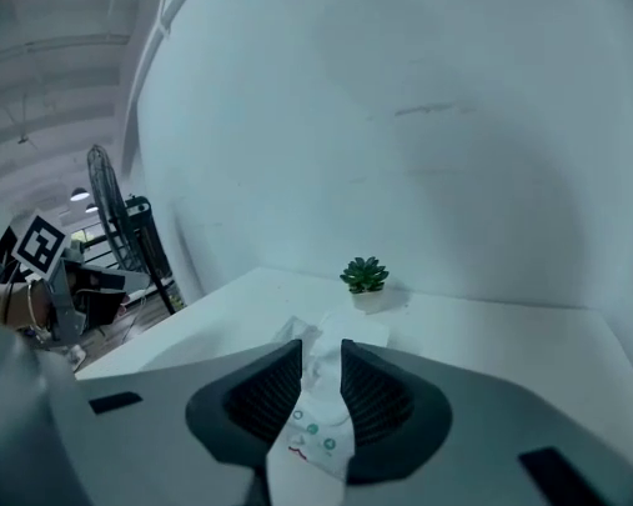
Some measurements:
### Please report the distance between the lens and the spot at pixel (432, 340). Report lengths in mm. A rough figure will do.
210

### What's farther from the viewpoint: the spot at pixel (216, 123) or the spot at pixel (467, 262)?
spot at pixel (216, 123)

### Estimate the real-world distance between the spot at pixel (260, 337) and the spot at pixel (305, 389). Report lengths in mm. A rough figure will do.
139

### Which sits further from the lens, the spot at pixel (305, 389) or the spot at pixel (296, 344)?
spot at pixel (305, 389)

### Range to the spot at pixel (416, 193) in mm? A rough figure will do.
259

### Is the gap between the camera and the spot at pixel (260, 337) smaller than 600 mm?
yes

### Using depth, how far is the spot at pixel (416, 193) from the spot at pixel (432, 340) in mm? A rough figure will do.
213

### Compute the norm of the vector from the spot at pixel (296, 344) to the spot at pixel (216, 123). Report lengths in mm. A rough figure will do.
651

